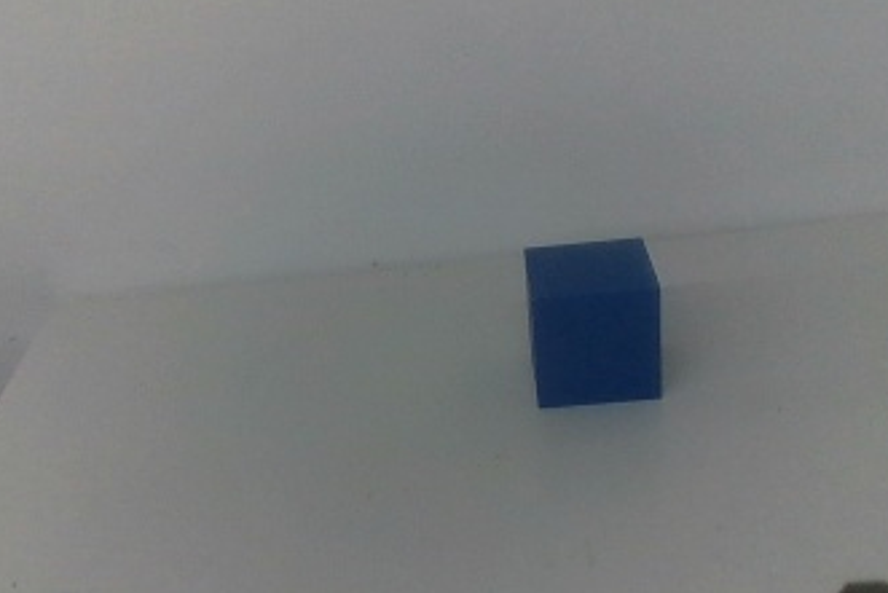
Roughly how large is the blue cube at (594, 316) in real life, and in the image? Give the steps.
Actual size: about 6.6 cm
Edges: (588, 245), (602, 400)
Apparent size = sqrt((602 - 588)^2 + (400 - 245)^2) = 156 px
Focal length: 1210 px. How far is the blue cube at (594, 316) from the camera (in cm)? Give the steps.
Distance = focal length * actual size / apparent size = 1210 * 6.6 / 156 = 51.2 cm
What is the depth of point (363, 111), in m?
0.62
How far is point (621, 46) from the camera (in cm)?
59.9
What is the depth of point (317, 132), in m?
0.62
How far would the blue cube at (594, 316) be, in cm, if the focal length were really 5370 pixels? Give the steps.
Distance = focal length * actual size / apparent size = 5370 * 6.6 / 156 = 227.2 cm
